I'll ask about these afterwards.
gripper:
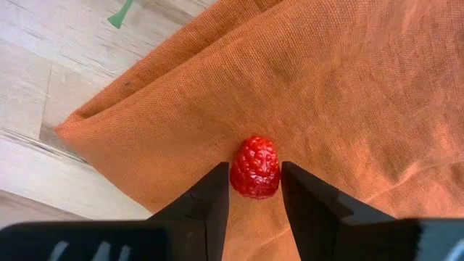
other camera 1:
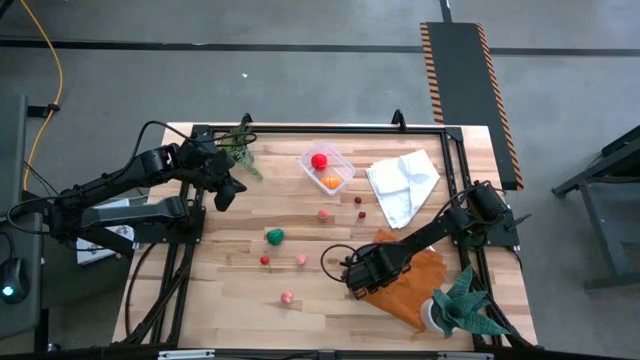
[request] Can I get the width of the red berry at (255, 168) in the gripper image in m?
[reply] approximately 0.020 metres
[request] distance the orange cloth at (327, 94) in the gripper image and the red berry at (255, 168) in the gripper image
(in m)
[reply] approximately 0.042 metres
